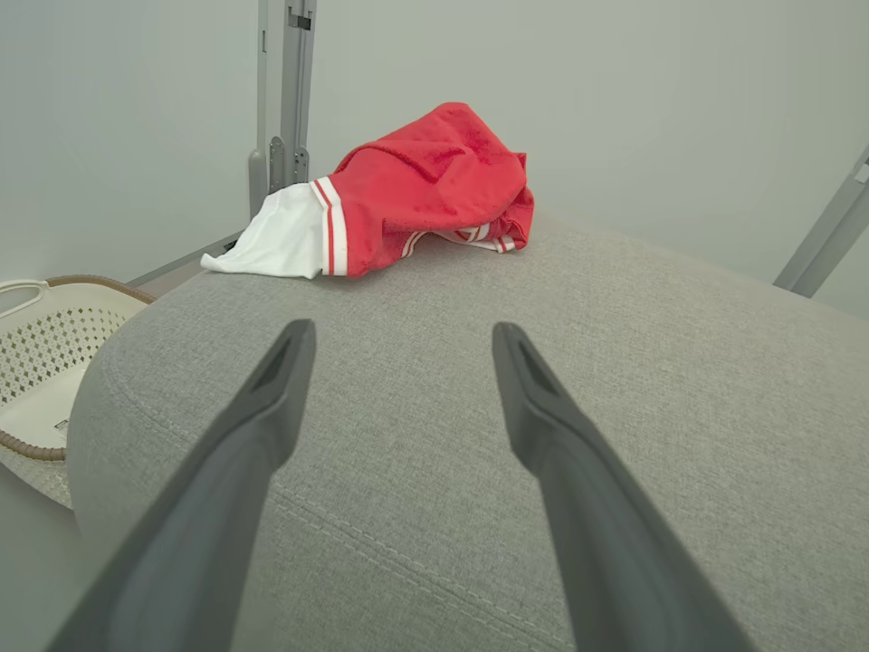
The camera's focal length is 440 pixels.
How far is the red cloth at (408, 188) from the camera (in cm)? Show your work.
Physical span ≈ 18.7 cm
Edge pixels: (323, 203), (524, 169)
Apparent span = √((524 - 323)² + (203 - 169)²) = 204 px
Depth = focal length × physical span / apparent span = 440 × 18.7 / 204 = 40.3 cm
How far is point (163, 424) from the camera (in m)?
0.245
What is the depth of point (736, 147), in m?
0.691
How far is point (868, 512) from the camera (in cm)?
23.1
